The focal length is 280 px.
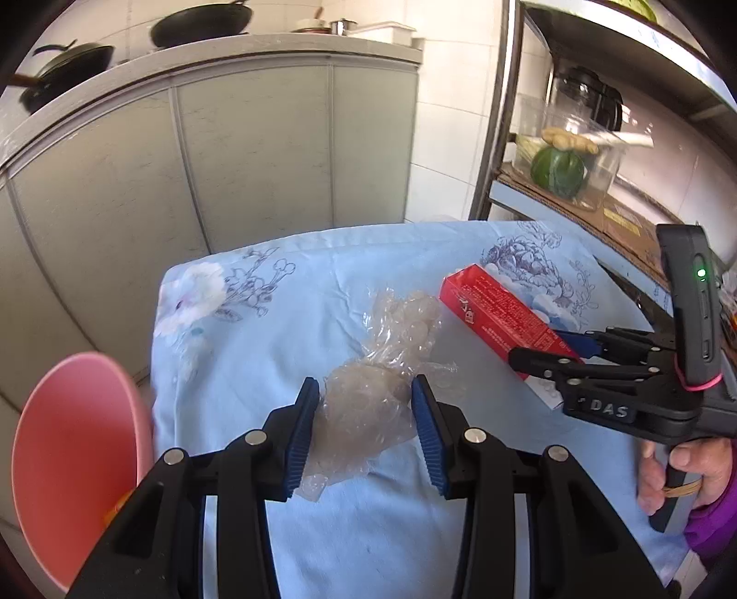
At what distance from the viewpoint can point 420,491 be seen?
0.135 m

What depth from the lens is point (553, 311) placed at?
0.793ft

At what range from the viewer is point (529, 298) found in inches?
9.91

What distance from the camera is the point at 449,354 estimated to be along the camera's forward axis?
204 mm

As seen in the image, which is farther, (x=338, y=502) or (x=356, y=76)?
(x=356, y=76)

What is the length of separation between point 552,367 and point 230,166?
26.42 inches

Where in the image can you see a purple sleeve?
(716, 521)

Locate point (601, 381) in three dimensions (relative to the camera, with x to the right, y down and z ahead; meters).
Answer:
(0.123, 0.036, 0.108)

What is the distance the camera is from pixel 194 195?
1.642 ft

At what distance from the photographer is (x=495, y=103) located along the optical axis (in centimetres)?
33.3

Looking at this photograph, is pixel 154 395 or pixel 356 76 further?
pixel 356 76

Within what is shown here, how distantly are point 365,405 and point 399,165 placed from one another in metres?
1.010

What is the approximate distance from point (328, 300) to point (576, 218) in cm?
40.0

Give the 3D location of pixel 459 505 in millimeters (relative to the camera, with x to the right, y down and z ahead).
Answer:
(53, 110, 128)

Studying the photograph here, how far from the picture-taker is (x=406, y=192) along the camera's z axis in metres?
1.050

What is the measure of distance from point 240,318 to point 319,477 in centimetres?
15.1

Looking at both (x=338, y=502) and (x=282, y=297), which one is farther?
(x=282, y=297)

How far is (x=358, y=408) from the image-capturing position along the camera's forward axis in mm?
104
